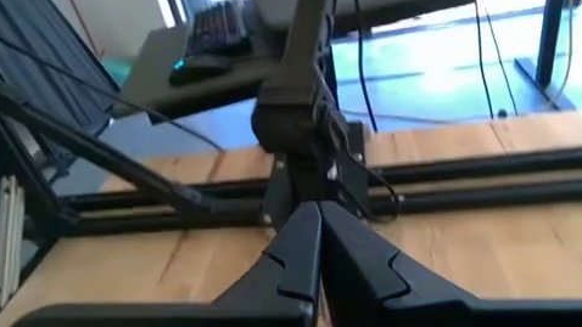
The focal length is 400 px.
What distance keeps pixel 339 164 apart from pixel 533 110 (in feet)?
6.810

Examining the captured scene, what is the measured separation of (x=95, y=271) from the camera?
475 millimetres

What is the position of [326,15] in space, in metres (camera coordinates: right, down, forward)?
(0.040, -0.168, 0.438)

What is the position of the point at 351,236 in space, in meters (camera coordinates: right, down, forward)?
(0.012, 0.015, 0.081)

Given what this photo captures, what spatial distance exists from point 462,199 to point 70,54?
10.249 ft

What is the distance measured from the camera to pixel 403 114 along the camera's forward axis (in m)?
2.304

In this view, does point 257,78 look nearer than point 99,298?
No

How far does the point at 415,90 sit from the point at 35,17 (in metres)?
2.561

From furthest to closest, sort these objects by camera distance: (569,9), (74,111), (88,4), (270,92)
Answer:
(88,4)
(74,111)
(569,9)
(270,92)

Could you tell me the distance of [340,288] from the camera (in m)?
0.081

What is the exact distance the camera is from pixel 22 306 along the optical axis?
44.9 centimetres

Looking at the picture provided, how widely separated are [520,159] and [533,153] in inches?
0.79

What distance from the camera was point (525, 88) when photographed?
2.307m

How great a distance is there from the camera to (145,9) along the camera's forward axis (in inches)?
130.00

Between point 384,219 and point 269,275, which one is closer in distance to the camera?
point 269,275

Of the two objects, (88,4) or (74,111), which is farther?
(88,4)

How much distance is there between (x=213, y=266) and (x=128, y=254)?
4.89 inches

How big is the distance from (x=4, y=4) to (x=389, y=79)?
97.70 inches

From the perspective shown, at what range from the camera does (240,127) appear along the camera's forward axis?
0.709m

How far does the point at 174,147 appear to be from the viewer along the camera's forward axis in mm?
713

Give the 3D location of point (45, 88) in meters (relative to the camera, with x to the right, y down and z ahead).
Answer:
(-1.635, -0.503, 2.553)

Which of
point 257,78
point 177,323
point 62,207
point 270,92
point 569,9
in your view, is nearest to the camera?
point 177,323

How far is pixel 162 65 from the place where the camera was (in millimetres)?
885
